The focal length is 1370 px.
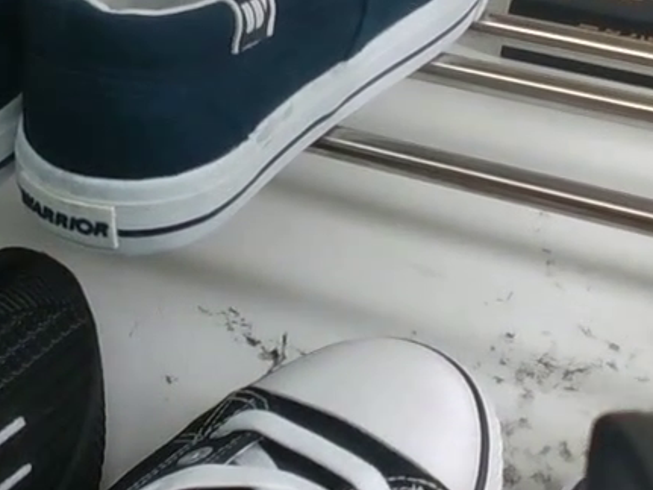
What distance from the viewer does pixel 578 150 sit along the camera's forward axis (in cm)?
59.8

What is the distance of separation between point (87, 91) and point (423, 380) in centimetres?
12.2

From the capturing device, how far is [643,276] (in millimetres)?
530

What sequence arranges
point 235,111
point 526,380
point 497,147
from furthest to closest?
point 497,147
point 526,380
point 235,111

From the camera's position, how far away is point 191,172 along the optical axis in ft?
1.26

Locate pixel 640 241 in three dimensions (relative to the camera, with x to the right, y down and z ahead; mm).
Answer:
(118, -2, 548)

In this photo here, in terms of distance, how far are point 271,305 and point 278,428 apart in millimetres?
140

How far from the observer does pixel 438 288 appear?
514mm

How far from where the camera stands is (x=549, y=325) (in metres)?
0.50

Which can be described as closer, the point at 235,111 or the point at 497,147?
the point at 235,111

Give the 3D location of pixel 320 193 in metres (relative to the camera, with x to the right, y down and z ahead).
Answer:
(-0.002, -0.021, 0.558)

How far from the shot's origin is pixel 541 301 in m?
0.52

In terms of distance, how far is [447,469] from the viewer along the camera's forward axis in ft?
1.22

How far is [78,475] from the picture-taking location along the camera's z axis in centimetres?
39.2

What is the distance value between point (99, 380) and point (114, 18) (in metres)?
0.12

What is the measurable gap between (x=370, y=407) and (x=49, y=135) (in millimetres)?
116

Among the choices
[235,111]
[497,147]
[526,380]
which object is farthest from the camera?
[497,147]

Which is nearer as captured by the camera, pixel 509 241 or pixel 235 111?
pixel 235 111

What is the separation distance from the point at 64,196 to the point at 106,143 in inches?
0.92

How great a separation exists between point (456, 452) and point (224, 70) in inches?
4.79

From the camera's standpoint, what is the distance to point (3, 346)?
1.283ft

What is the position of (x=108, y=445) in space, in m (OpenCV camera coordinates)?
(-0.069, 0.064, 0.435)
